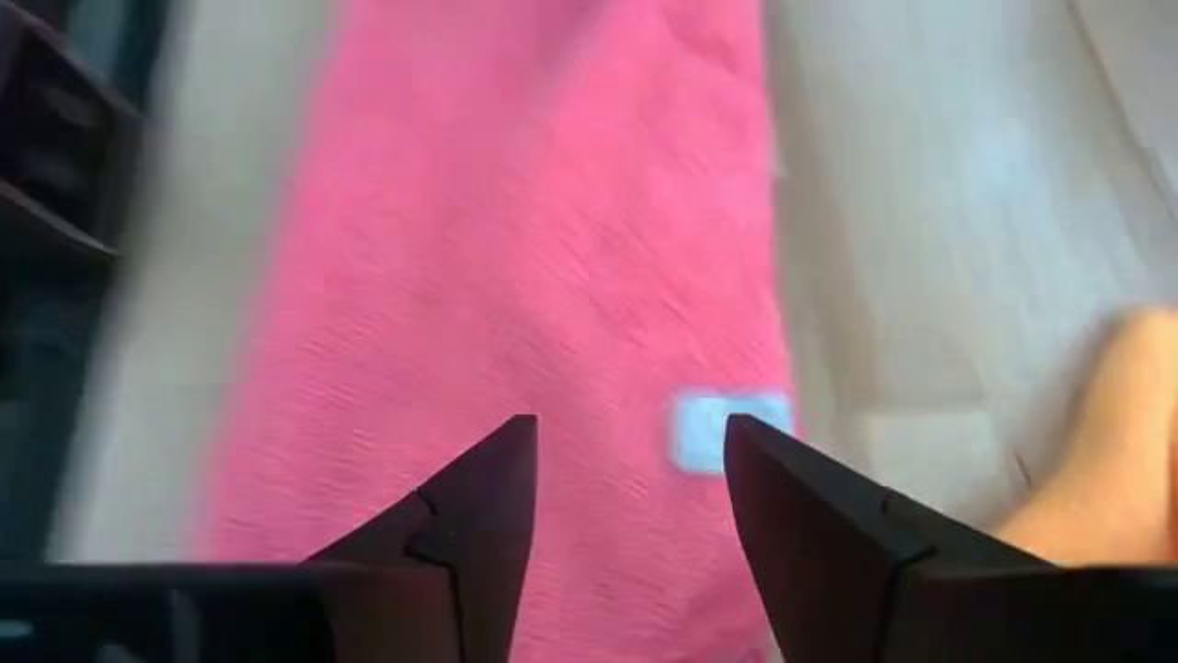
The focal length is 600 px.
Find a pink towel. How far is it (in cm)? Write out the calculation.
Position in the image: (521, 269)
Opposite edges: (266, 295), (783, 344)
Size in pixels = sqrt((783 - 266)^2 + (344 - 295)^2) = 519 px
True size: about 14.5 cm
Depth = focal length * true size / size in pixels = 600 * 14.5 / 519 = 16.8 cm
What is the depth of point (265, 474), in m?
0.145
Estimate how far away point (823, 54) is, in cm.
21.6
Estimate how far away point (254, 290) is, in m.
0.162
